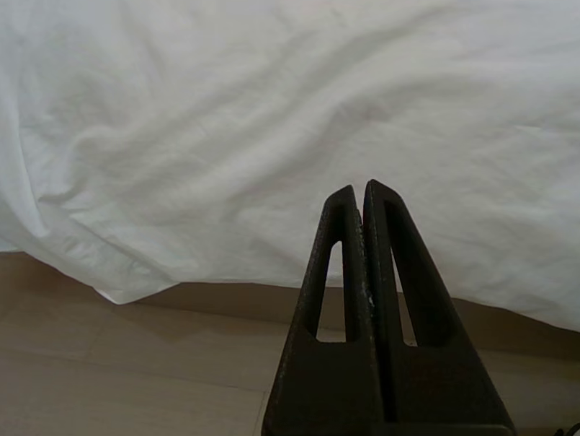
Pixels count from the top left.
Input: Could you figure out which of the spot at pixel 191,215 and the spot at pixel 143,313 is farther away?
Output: The spot at pixel 143,313 is the farther one.
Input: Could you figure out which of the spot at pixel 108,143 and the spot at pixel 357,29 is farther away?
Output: The spot at pixel 108,143 is the farther one.
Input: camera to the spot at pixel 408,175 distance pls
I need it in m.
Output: Roughly 0.382m.
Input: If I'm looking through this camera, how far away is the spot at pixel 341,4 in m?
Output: Around 0.383m.
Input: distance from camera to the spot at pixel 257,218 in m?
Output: Roughly 0.435m from the viewpoint.
